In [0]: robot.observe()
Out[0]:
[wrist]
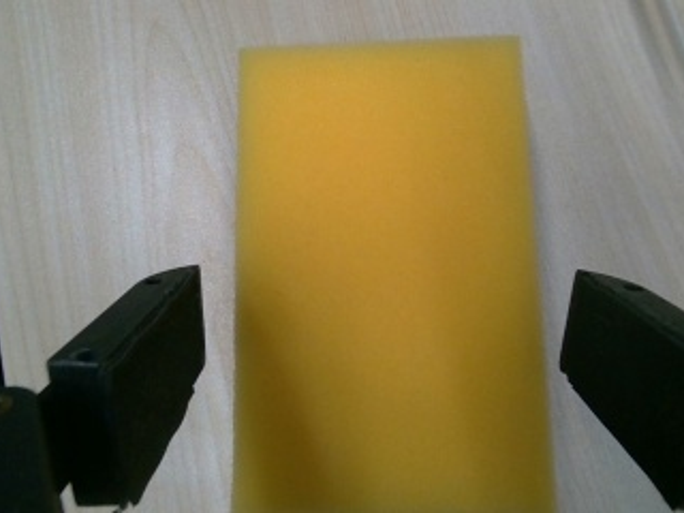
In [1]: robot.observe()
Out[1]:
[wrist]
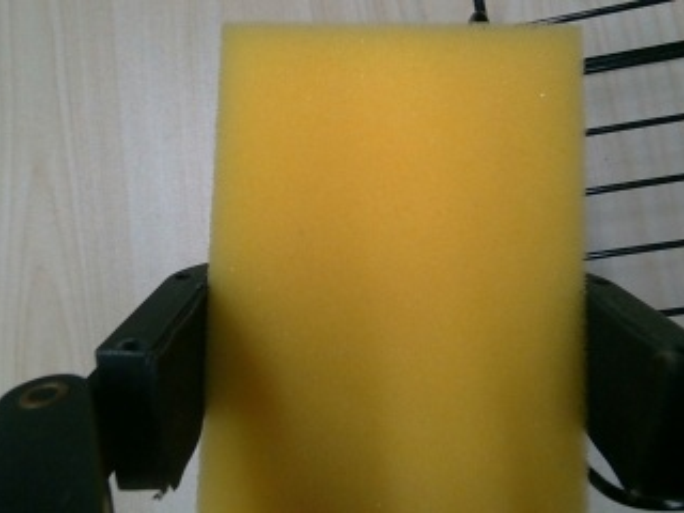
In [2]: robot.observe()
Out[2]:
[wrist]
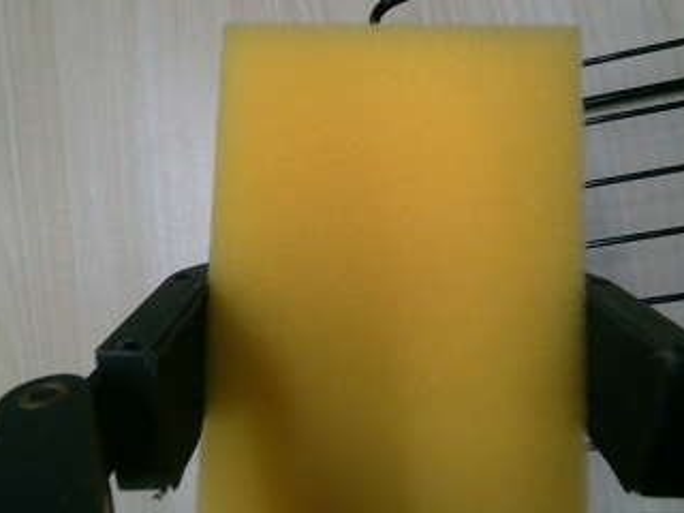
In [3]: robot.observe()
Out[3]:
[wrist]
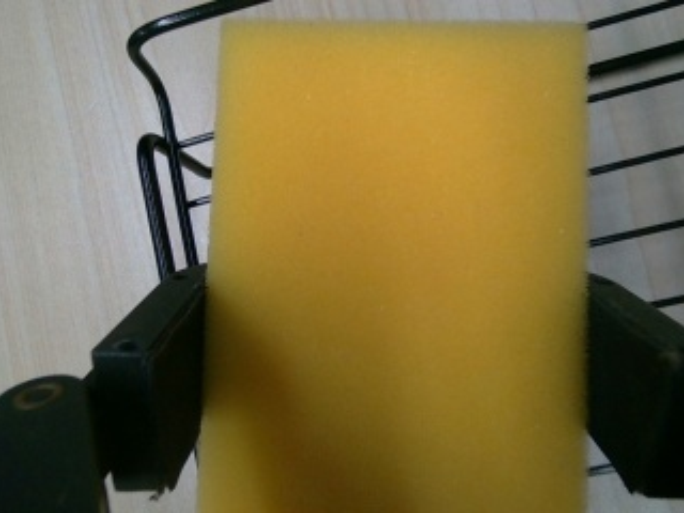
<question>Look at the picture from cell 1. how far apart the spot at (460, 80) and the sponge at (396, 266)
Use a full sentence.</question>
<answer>distance from the spot at (460, 80) to the sponge at (396, 266) is roughly 32 mm</answer>
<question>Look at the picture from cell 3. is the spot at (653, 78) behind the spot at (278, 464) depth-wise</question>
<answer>Yes</answer>
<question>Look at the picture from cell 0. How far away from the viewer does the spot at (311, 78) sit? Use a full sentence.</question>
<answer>In camera coordinates, the spot at (311, 78) has a depth of 115 mm.</answer>
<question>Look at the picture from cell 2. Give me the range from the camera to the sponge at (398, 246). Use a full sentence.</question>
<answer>The depth of the sponge at (398, 246) is 75 mm.</answer>
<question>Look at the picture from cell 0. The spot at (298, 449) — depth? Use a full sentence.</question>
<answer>The spot at (298, 449) is at a depth of 106 mm.</answer>
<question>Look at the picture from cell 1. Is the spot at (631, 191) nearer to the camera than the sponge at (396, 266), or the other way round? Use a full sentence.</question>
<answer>Of the spot at (631, 191) and the sponge at (396, 266), the one nearer the lens is the sponge at (396, 266).</answer>
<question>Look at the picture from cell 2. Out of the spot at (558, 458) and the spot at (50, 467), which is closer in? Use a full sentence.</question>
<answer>Of the spot at (558, 458) and the spot at (50, 467), the shallower in depth is the spot at (50, 467).</answer>
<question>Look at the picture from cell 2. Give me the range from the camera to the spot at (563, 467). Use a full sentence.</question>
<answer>The distance from the camera to the spot at (563, 467) is 73 mm.</answer>
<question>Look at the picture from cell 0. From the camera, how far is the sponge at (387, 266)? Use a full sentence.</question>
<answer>The sponge at (387, 266) lies at roughly 109 mm from the camera.</answer>
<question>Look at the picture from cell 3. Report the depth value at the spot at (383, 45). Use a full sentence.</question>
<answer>Looking through the camera, the spot at (383, 45) is about 75 mm away.</answer>
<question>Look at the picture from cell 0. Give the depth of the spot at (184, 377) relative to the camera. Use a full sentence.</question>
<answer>Seen from the camera, the spot at (184, 377) lies at a depth of 85 mm.</answer>
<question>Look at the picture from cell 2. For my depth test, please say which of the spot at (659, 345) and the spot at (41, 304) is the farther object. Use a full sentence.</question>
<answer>Of the two, the spot at (659, 345) and the spot at (41, 304), the farther is the spot at (41, 304).</answer>
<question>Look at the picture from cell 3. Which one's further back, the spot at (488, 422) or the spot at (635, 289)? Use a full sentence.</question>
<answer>Comparing how far the spot at (488, 422) and the spot at (635, 289) are from the camera, the farther is the spot at (635, 289).</answer>
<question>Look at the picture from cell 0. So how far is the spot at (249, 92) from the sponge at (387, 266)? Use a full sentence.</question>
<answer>The sponge at (387, 266) lies at a distance from the spot at (249, 92) of about 56 mm.</answer>
